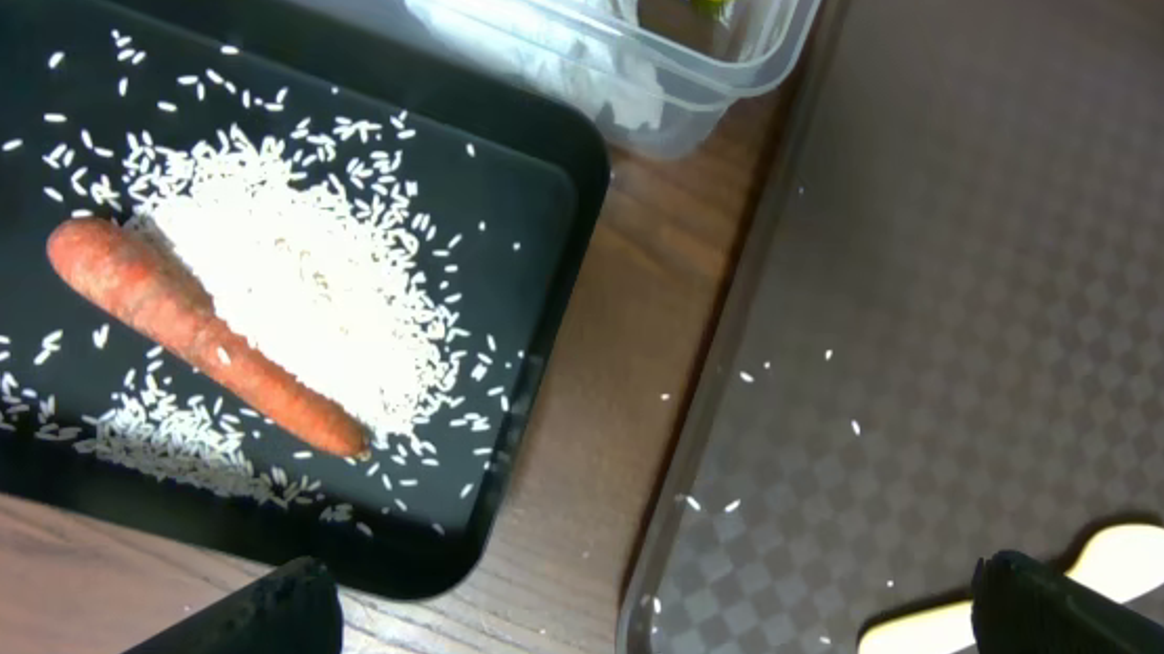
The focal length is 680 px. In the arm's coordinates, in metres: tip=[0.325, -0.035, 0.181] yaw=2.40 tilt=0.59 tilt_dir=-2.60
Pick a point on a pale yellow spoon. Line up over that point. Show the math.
Pale yellow spoon: at (1133, 556)
Spot straight below the gripper: (559, 480)
Error right in the picture ≈ 0.263 m
Error up in the picture ≈ -0.034 m
Picture right, in the arm's axes = (cos(yaw), sin(yaw)) = (cos(2.40), sin(2.40)) = (-0.737, 0.675)
Picture up, in the arm's axes = (-sin(yaw), cos(yaw)) = (-0.675, -0.737)
Move = error right × picture right + error up × picture up = 0.263 × (-0.737, 0.675) + (-0.034) × (-0.675, -0.737) = (-0.171, 0.203) m
New position = tip + move = (0.325, -0.035) + (-0.171, 0.203) = (0.154, 0.168) m
Length of the move = √((-0.171)² + 0.203²) = 0.265 m
Lined up before moving (within 0.02 m)? 0.265 ≥ 0.02, so no
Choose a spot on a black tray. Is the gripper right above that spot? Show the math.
Black tray: at (504, 151)
Spot straight below the gripper: (559, 480)
Error right in the picture ≈ -0.027 m
Error up in the picture ≈ 0.136 m
Picture right, in the arm's axes = (cos(yaw), sin(yaw)) = (cos(2.40), sin(2.40)) = (-0.737, 0.675)
Picture up, in the arm's axes = (-sin(yaw), cos(yaw)) = (-0.675, -0.737)
Move = error right × picture right + error up × picture up = -0.027 × (-0.737, 0.675) + 0.136 × (-0.675, -0.737) = (-0.072, -0.118) m
New position = tip + move = (0.325, -0.035) + (-0.072, -0.118) = (0.253, -0.153) m
Length of the move = √((-0.072)² + (-0.118)²) = 0.138 m
Lined up (within 0.02 m)? 0.138 ≥ 0.02, so no
